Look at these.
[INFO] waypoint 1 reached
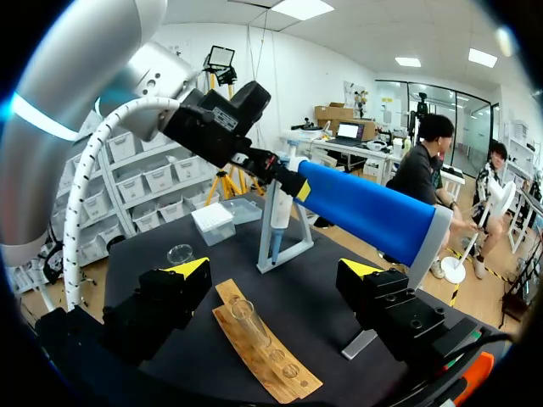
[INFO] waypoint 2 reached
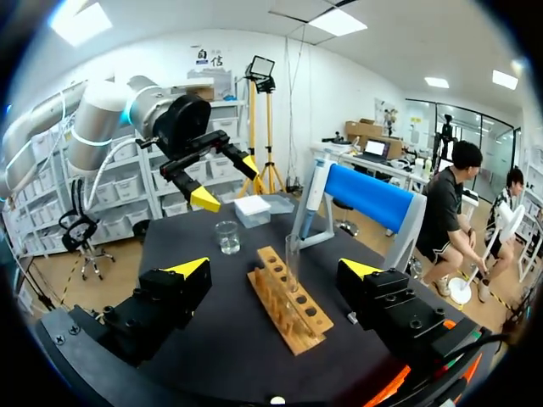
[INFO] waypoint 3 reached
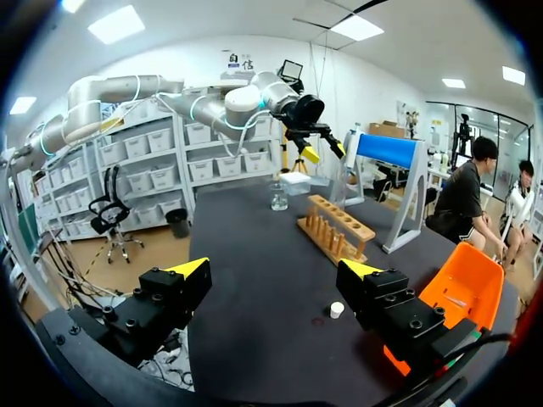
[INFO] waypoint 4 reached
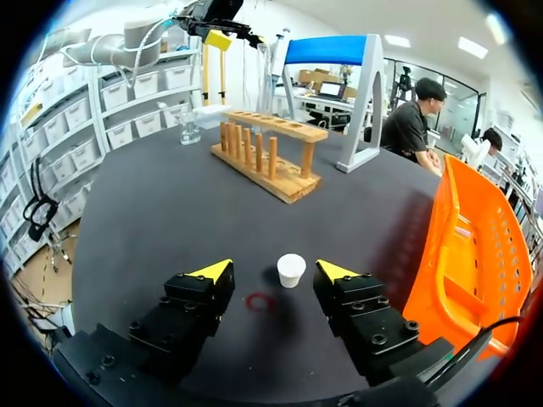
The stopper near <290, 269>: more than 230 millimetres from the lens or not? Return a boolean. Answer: False
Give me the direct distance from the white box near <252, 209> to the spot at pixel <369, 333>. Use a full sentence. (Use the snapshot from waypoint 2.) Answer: The estimated distance from the spot at pixel <369, 333> to the white box near <252, 209> is 526 millimetres.
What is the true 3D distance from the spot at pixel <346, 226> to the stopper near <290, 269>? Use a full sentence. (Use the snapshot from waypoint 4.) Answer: distance from the spot at pixel <346, 226> to the stopper near <290, 269> is roughly 101 millimetres
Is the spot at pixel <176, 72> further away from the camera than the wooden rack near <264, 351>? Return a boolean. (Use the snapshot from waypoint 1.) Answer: False
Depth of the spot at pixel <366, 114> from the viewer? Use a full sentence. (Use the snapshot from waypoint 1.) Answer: The spot at pixel <366, 114> has a depth from the camera of 4191 millimetres.
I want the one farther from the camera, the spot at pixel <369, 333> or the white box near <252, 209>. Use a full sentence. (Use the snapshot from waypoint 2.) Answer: From the camera's viewpoint, the farther of the spot at pixel <369, 333> and the white box near <252, 209> is the white box near <252, 209>.
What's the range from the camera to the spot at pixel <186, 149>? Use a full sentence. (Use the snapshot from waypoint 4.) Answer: In camera coordinates, the spot at pixel <186, 149> has a depth of 397 millimetres.
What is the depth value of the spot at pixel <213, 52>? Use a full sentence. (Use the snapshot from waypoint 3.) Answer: From the lens, the spot at pixel <213, 52> is about 1803 millimetres away.
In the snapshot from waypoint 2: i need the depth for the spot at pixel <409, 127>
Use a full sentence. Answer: Relative to the camera, the spot at pixel <409, 127> sits at a depth of 4066 millimetres.
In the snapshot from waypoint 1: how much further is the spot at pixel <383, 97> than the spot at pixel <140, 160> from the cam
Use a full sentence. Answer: How much farther the spot at pixel <383, 97> is than the spot at pixel <140, 160> from the camera: 2613 millimetres.
